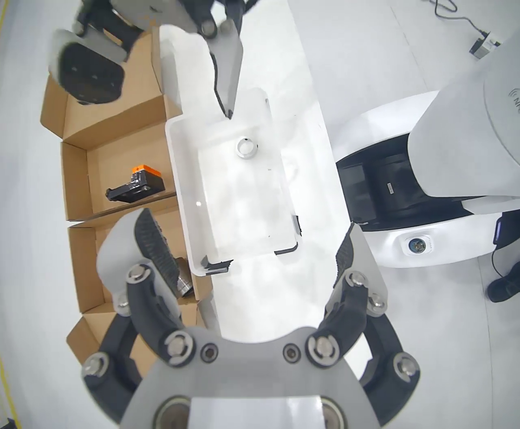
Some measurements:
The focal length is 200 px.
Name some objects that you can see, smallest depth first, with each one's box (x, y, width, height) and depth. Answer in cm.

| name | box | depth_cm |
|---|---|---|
| silver metal cylinder | [175, 258, 18, 40] | 38.5 |
| black and orange device | [106, 165, 59, 38] | 40.3 |
| white plastic bin | [165, 89, 135, 187] | 42.5 |
| brown cardboard box | [67, 197, 145, 178] | 45.7 |
| brown cardboard box | [41, 29, 141, 191] | 51.7 |

